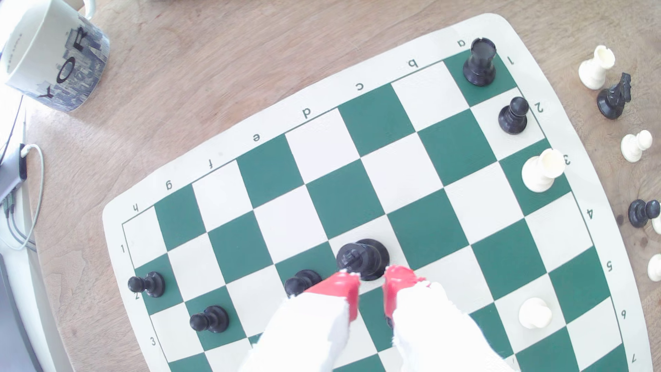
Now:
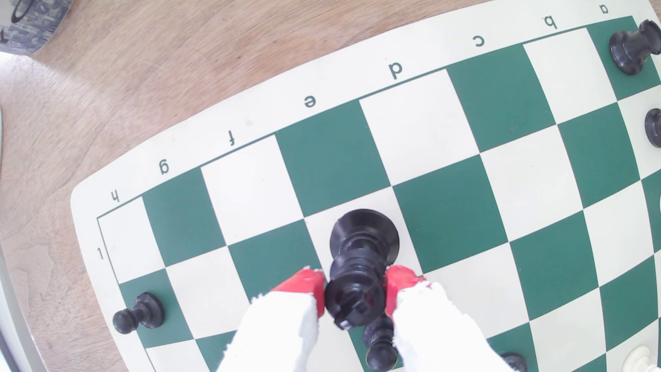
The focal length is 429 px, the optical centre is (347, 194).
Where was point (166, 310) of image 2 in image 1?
[166, 283]
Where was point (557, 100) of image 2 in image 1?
[416, 115]
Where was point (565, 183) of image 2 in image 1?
[426, 170]
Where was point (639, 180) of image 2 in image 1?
[496, 161]
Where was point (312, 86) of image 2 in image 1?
[257, 128]
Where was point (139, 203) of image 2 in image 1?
[152, 211]
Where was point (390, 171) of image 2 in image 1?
[303, 175]
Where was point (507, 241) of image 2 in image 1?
[384, 213]
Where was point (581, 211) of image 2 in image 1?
[442, 188]
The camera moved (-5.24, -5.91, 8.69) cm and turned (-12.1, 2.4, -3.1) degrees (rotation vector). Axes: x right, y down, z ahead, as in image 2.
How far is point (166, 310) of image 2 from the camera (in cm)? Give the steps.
Same point in image 1: (166, 283)
Lens distortion: too large to triangulate
Depth ≈ 18.6 cm
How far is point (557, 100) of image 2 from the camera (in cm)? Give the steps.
Same point in image 1: (416, 115)
Lens distortion: too large to triangulate
Depth ≈ 15.5 cm
